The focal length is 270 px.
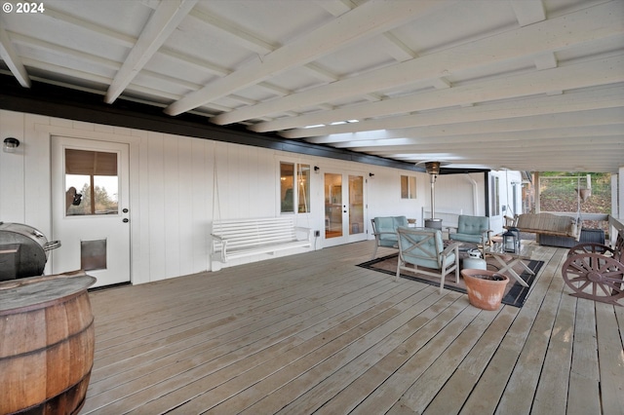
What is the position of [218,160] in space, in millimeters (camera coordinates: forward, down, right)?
(4754, -820, -1615)

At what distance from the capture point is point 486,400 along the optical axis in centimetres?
166

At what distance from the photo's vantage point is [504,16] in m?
1.75

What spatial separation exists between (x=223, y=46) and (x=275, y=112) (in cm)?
125

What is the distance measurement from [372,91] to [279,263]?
11.4 ft

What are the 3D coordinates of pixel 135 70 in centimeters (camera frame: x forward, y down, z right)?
(244, -122, -158)

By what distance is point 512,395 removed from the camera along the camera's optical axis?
67.2 inches

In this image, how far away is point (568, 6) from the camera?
1607 mm

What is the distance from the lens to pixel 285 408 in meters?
1.60

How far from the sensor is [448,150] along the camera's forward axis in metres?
5.71

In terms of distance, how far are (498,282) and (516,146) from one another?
10.5 ft

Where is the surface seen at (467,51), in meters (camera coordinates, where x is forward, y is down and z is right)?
(2.01, -1.15, 1.14)

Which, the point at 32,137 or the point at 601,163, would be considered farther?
the point at 601,163

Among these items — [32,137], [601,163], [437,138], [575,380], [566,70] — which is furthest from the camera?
[601,163]

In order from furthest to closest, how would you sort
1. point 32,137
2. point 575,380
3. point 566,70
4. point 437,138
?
point 437,138, point 32,137, point 566,70, point 575,380

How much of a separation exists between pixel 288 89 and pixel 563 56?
243cm

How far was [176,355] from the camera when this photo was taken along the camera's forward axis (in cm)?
216

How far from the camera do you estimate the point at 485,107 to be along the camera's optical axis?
10.5ft

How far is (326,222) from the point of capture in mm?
6699

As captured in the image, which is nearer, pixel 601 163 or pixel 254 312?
pixel 254 312

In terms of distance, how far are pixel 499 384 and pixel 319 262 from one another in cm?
350

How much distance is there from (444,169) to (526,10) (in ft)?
29.2
